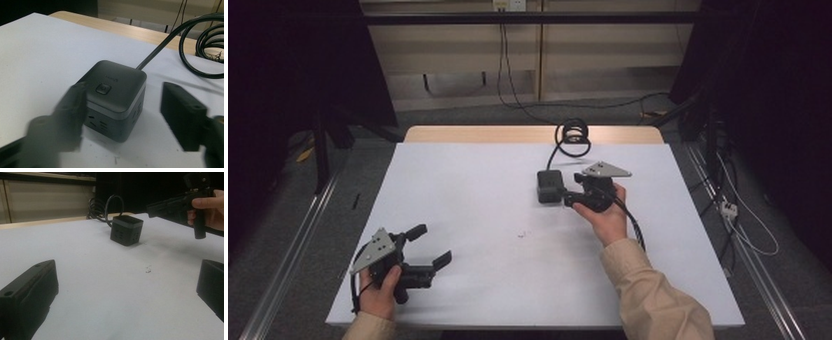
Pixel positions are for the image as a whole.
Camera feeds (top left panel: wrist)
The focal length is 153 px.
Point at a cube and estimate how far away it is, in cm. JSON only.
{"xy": [117, 94], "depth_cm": 13.7}
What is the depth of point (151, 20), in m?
1.326
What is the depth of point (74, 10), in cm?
94.8
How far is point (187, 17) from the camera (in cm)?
117.7
